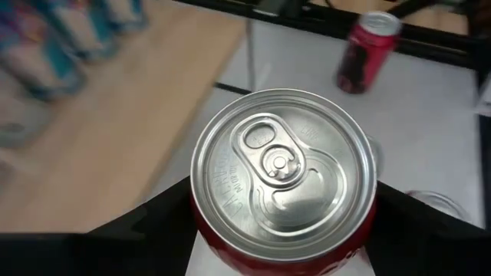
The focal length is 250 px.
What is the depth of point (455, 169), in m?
0.359
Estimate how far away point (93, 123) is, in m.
0.238
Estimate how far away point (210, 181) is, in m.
0.077
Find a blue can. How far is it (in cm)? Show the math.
Pixel: (34, 58)
Opposite edges: (7, 68), (54, 34)
Size in the image = sqrt((54 - 7)^2 + (68 - 34)^2) = 58 px
True size: about 4.8 cm
Depth = focal length * true size / size in the image = 250 * 4.8 / 58 = 20.7 cm
